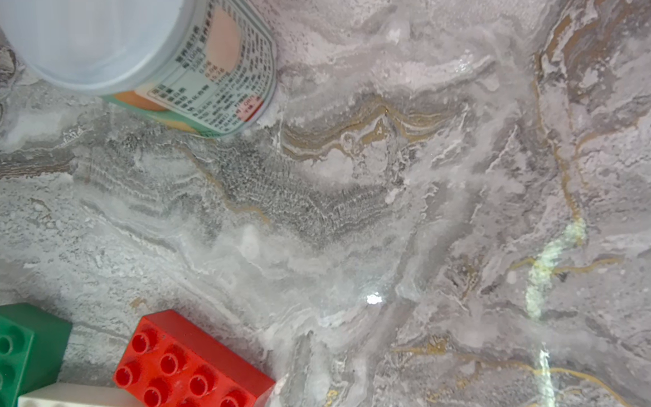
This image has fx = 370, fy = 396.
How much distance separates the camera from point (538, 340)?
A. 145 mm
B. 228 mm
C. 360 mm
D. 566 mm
A.
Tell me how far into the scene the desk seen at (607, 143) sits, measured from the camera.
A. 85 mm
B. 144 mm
B.
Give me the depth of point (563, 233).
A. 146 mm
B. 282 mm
A.
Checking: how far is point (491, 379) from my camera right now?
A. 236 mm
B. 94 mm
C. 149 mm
C.
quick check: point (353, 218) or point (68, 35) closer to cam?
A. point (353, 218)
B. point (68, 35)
B.
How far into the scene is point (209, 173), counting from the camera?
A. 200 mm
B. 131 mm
A.
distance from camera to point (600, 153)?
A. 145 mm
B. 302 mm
A.
